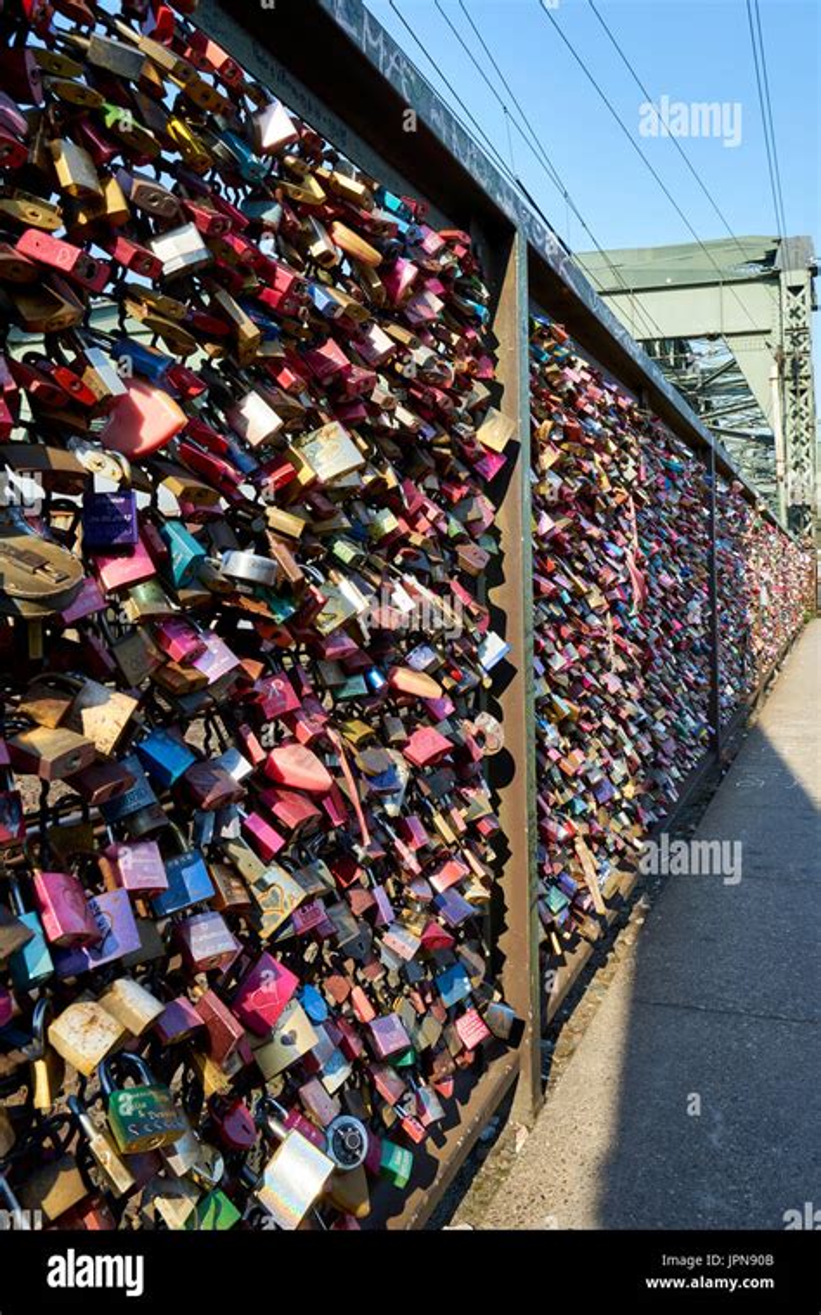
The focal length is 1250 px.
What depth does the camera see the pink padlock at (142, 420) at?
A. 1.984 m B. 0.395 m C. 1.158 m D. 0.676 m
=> D
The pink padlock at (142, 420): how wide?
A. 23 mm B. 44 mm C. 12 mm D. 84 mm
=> B
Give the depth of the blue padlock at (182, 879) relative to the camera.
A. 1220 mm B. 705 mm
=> B
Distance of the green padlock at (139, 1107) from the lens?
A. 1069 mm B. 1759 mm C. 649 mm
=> C
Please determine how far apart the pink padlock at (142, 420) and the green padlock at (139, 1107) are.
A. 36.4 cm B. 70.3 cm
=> A
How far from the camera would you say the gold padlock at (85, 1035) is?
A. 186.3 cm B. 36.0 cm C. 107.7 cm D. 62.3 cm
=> D
